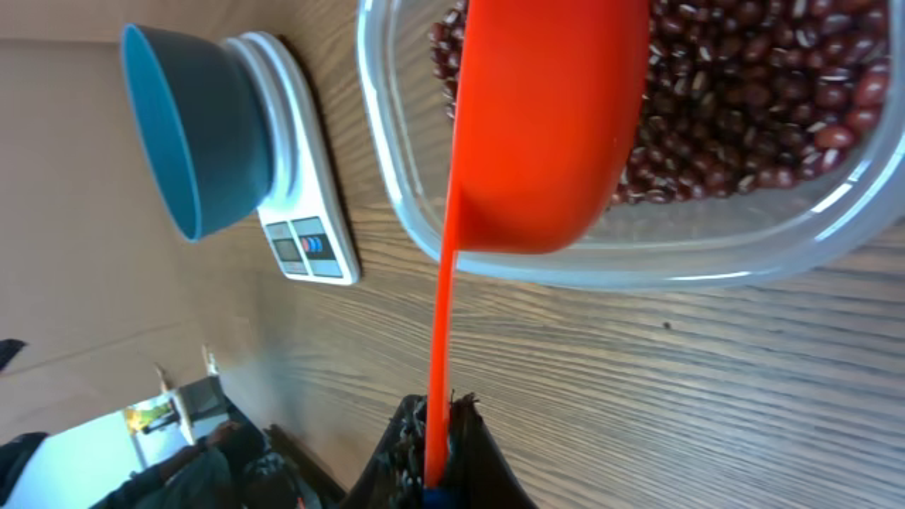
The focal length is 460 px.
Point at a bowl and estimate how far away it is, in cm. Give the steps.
Location: (195, 108)
Opposite edges: (170, 32), (233, 222)
Span in pixels = sqrt((233 - 170)**2 + (222 - 32)**2) = 200 px
True span ~ 13.9 cm
Depth = focal length * true span / span in pixels = 460 * 13.9 / 200 = 32.0 cm
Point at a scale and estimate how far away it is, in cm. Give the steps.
Location: (300, 211)
Opposite edges: (251, 33), (320, 281)
Span in pixels = sqrt((320 - 251)**2 + (281 - 33)**2) = 257 px
True span ~ 21.2 cm
Depth = focal length * true span / span in pixels = 460 * 21.2 / 257 = 37.9 cm
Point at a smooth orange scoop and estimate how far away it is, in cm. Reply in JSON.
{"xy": [555, 55], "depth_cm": 8.5}
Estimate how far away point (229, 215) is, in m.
0.36
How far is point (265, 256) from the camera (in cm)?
58.0
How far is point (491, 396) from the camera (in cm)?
29.9
